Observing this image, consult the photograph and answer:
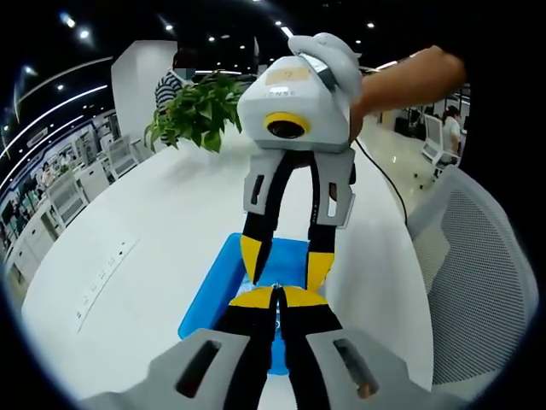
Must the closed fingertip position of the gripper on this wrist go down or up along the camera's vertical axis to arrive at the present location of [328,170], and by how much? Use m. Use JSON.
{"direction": "up", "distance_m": 0.087}

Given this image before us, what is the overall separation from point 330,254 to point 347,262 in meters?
0.147

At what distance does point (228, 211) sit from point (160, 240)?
6.55 inches

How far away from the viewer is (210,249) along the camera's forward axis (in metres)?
0.300

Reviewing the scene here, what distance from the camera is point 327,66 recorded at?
0.263 feet

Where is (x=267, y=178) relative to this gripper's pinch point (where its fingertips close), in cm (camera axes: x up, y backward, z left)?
(8.2, -3.9, 1.1)

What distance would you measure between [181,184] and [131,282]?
36.0cm

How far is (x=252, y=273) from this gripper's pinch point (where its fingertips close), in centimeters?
4.9

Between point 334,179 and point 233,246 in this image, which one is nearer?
point 334,179

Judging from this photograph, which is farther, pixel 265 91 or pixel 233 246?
pixel 233 246

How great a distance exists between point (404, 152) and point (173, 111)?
3.679m

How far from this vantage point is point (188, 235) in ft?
1.090

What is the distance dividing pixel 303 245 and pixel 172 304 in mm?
215

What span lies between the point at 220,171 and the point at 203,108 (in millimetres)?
217

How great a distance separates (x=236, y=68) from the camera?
4.115m

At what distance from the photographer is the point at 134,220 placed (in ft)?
1.254

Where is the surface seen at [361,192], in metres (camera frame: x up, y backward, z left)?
(0.033, -0.409, -0.208)

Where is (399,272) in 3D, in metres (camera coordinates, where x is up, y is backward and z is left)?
(-0.105, -0.224, -0.196)

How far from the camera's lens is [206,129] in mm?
505

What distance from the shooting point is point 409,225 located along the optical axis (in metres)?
0.305

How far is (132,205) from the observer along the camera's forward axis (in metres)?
0.449

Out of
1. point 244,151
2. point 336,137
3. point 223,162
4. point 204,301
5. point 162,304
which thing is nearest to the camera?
point 336,137

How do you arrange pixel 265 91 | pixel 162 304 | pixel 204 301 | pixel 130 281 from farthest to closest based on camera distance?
pixel 130 281 → pixel 162 304 → pixel 204 301 → pixel 265 91

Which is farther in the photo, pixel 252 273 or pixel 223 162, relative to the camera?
pixel 223 162

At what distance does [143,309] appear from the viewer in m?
0.192

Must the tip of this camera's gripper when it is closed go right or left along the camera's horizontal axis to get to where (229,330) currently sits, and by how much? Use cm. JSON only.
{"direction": "left", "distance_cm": 2.2}

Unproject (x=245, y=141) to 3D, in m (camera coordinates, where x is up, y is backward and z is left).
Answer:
(0.317, -0.841, 0.155)
